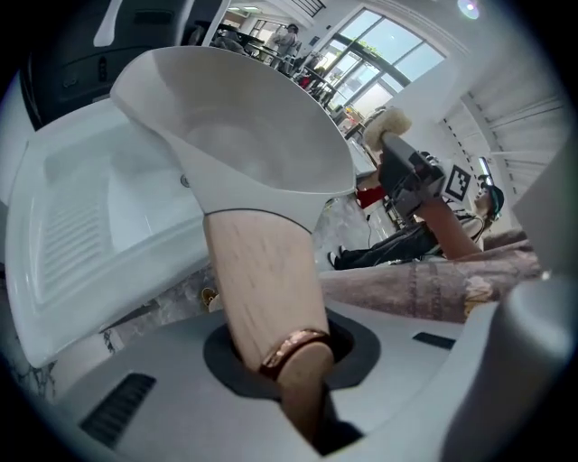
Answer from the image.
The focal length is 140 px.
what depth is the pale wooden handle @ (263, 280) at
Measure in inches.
2.1 in
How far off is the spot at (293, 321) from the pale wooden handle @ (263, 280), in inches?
0.9 in
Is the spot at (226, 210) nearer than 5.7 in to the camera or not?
Yep
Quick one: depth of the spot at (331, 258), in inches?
63.9 in
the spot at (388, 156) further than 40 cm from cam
Nope
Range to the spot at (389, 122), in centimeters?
15.9 cm
